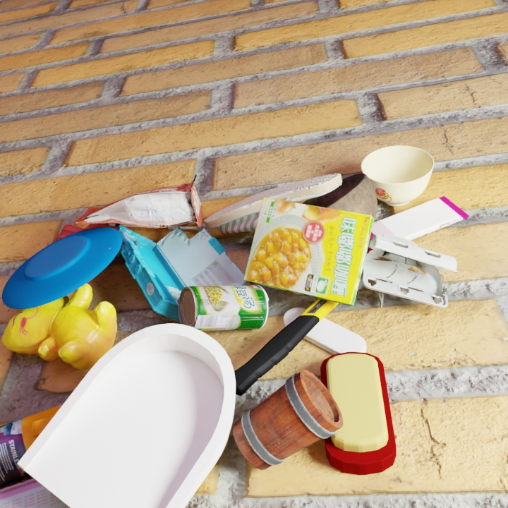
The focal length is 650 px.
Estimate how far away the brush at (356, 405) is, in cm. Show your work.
Edges: (354, 352), (362, 474)
True size across the view ≈ 15.5 cm
Size in the image = √((362 − 354)² + (474 − 352)²) = 122 px
Depth = focal length × true size ÷ size in the image = 650 × 15.5 ÷ 122 = 82.6 cm
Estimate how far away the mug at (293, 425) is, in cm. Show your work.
Edges: (245, 458), (329, 391)
True size across the view ≈ 13.2 cm
Size in the image = √((329 − 245)² + (458 − 391)²) = 107 px
Depth = focal length × true size ÷ size in the image = 650 × 13.2 ÷ 107 = 80.2 cm
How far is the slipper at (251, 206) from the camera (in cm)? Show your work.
Edges: (208, 229), (336, 173)
True size across the view ≈ 24.1 cm
Size in the image = √((336 − 208)² + (229 − 173)²) = 140 px
Depth = focal length × true size ÷ size in the image = 650 × 24.1 ÷ 140 = 111.9 cm
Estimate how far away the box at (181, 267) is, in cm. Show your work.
Edges: (130, 273), (243, 273)
True size across the view ≈ 18.9 cm
Size in the image = 243 − 130 = 113 px
Depth = focal length × true size ÷ size in the image = 650 × 18.9 ÷ 113 = 108.7 cm
